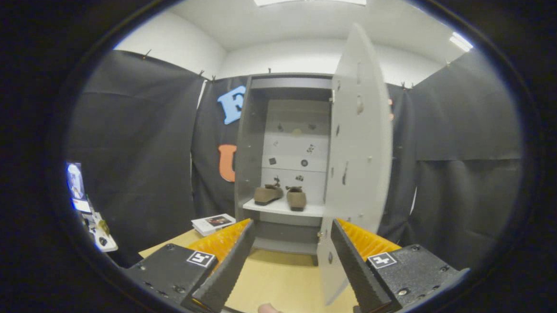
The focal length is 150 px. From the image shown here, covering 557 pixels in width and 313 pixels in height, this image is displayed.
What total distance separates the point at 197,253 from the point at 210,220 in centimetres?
86.6

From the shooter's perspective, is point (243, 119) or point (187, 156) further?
point (187, 156)

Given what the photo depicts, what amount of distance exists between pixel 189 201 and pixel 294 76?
124.7 cm

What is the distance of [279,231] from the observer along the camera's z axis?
70.1cm

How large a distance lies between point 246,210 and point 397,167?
1.02 meters

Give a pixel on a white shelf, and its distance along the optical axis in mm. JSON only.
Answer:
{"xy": [285, 209], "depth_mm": 580}

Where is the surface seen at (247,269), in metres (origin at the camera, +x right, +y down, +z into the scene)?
(-0.155, 0.573, 0.490)

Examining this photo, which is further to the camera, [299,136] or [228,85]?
[228,85]

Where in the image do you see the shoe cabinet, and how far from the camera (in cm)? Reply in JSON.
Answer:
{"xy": [250, 145], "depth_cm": 67.0}

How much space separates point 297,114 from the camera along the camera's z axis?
2.669 feet

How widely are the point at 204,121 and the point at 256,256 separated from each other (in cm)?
115.8

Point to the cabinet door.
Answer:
(360, 130)

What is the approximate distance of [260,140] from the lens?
0.79 metres

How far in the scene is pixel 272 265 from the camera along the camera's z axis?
542mm

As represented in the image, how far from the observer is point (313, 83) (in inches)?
21.81

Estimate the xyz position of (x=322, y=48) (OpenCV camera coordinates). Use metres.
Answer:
(0.452, -1.425, 1.264)

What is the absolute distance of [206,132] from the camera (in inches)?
44.54

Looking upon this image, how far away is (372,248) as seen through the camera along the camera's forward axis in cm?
7.4

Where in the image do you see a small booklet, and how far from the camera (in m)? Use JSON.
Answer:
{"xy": [213, 222], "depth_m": 0.743}

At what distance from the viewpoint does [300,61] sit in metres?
1.31

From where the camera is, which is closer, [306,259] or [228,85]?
[306,259]
